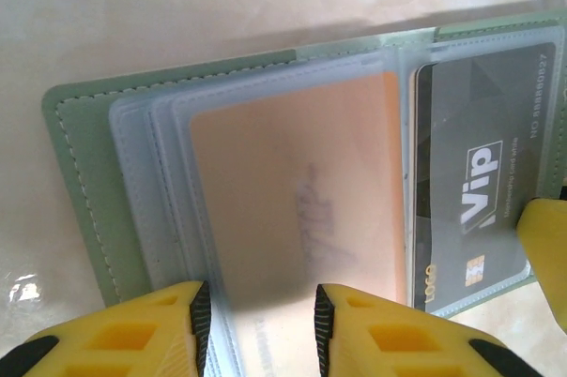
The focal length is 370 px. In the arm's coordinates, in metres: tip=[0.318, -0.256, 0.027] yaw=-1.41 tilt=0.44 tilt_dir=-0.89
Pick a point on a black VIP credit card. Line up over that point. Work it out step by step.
Black VIP credit card: pixel (478, 189)
Spot straight below the gripper: (253, 286)
Offset right in the image ≈ 0.078 m
Offset up in the image ≈ 0.020 m
Image right, in the arm's axes = (cos(yaw), sin(yaw)) = (cos(-1.41), sin(-1.41)) = (0.160, -0.987)
Image up, in the arm's axes = (-sin(yaw), cos(yaw)) = (0.987, 0.160)
Move = offset right × image right + offset up × image up = 0.078 × (0.160, -0.987) + 0.020 × (0.987, 0.160) = (0.032, -0.074) m
Goal = tip + move = (0.318, -0.256) + (0.032, -0.074) = (0.350, -0.330) m
Distance to move = √(0.032² + (-0.074)²) = 0.081 m
Lined up to begin with (within 0.02 m)? 0.081 ≥ 0.02, so no
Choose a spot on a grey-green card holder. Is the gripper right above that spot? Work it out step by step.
Grey-green card holder: pixel (77, 153)
Spot straight below the gripper: (253, 286)
Offset right in the image ≈ -0.039 m
Offset up in the image ≈ 0.039 m
Image right, in the arm's axes = (cos(yaw), sin(yaw)) = (cos(-1.41), sin(-1.41)) = (0.160, -0.987)
Image up, in the arm's axes = (-sin(yaw), cos(yaw)) = (0.987, 0.160)
Move = offset right × image right + offset up × image up = -0.039 × (0.160, -0.987) + 0.039 × (0.987, 0.160) = (0.032, 0.045) m
Goal = tip + move = (0.318, -0.256) + (0.032, 0.045) = (0.350, -0.211) m
Distance to move = √(0.032² + 0.045²) = 0.055 m
Lined up (within 0.02 m)? 0.055 ≥ 0.02, so no
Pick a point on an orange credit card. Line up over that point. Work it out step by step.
Orange credit card: pixel (296, 201)
Spot straight below the gripper: (253, 286)
Offset right in the image ≈ 0.012 m
Offset up in the image ≈ 0.023 m
Image right, in the arm's axes = (cos(yaw), sin(yaw)) = (cos(-1.41), sin(-1.41)) = (0.160, -0.987)
Image up, in the arm's axes = (-sin(yaw), cos(yaw)) = (0.987, 0.160)
Move = offset right × image right + offset up × image up = 0.012 × (0.160, -0.987) + 0.023 × (0.987, 0.160) = (0.025, -0.008) m
Goal = tip + move = (0.318, -0.256) + (0.025, -0.008) = (0.343, -0.264) m
Distance to move = √(0.025² + (-0.008)²) = 0.026 m
Lined up to begin with (within 0.02 m)? 0.026 ≥ 0.02, so no
